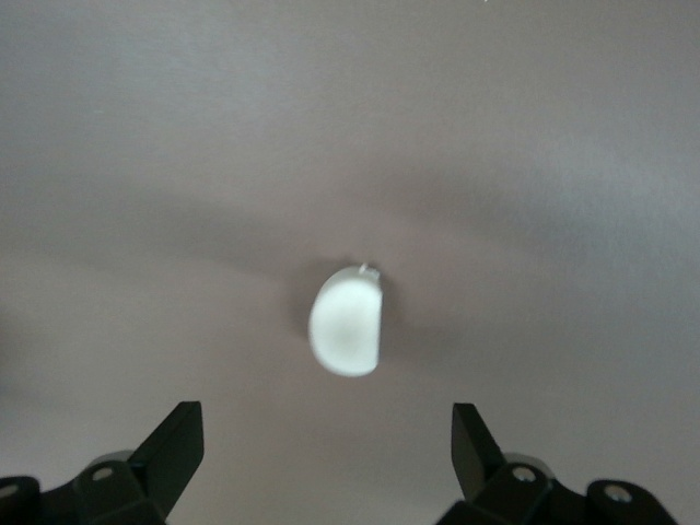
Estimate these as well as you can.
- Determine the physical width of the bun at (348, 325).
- 4.1cm
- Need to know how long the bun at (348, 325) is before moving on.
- 6.5cm
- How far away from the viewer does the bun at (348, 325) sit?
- 24.7cm
